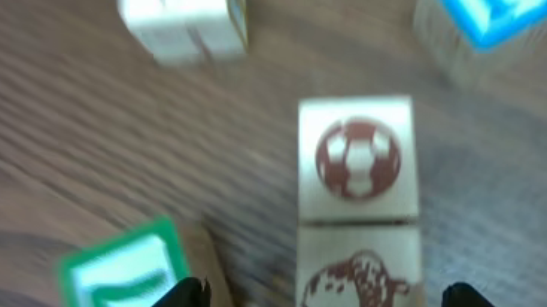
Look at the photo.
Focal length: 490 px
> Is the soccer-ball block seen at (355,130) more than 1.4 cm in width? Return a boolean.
True
